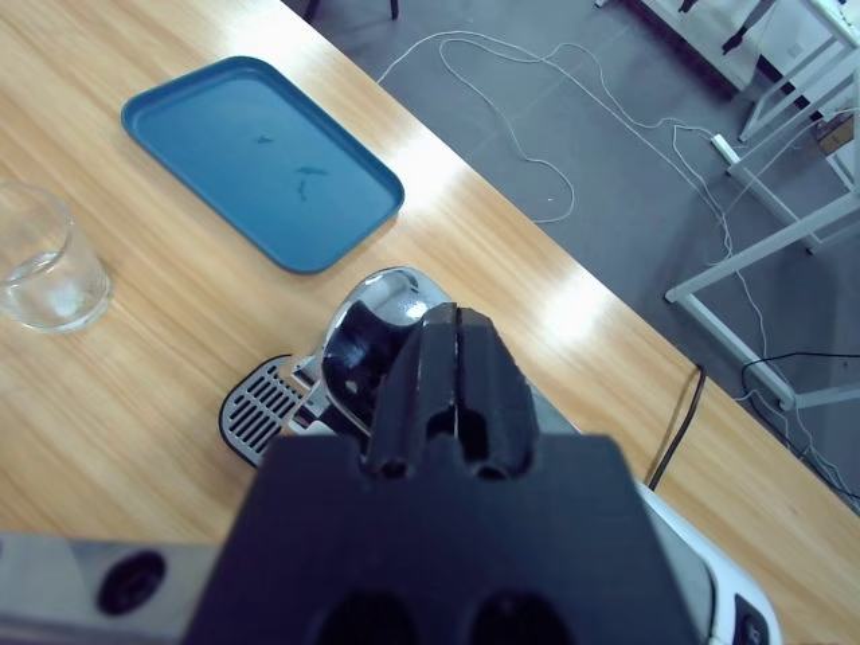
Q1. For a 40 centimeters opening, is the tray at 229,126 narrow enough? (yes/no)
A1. Yes

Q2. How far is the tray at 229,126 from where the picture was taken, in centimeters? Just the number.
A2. 39.4

